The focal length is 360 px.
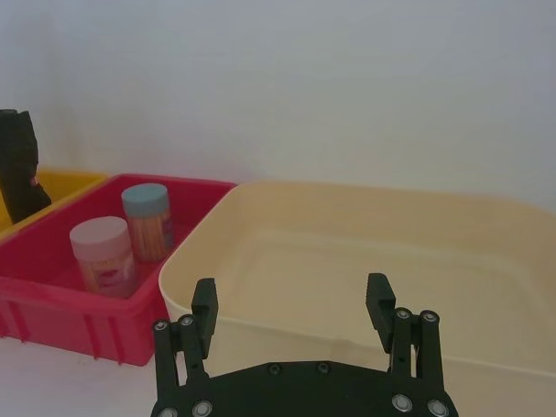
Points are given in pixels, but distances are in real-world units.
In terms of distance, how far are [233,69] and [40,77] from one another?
27.4cm

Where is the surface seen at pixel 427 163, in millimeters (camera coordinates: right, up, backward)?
(171, 51, -412)

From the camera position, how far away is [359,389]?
0.337 feet

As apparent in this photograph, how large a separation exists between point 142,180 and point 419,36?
36.8cm

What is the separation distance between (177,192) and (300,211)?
0.542ft

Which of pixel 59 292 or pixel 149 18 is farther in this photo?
pixel 149 18

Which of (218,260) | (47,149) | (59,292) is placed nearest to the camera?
(59,292)

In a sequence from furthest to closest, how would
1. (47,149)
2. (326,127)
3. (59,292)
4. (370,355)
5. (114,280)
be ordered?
(47,149)
(326,127)
(114,280)
(59,292)
(370,355)

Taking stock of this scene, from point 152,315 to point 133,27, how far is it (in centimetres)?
34.4

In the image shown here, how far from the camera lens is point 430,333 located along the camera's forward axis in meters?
0.14

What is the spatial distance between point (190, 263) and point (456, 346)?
24.3 centimetres

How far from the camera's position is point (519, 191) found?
396 millimetres

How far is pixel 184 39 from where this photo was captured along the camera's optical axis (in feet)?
1.37

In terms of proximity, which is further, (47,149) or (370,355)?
(47,149)

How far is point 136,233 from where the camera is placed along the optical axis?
0.40m

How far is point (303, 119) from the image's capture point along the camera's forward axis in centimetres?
42.7

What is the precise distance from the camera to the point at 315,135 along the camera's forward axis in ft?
1.42

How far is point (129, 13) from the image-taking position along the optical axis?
0.42m

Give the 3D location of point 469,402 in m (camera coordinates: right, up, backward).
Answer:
(0.108, -0.109, -0.201)

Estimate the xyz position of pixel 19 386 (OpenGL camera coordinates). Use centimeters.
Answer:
(-20.0, -13.8, -27.5)

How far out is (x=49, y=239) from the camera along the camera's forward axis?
372 mm

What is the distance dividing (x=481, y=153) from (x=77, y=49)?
500 millimetres

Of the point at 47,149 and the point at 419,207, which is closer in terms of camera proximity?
the point at 419,207
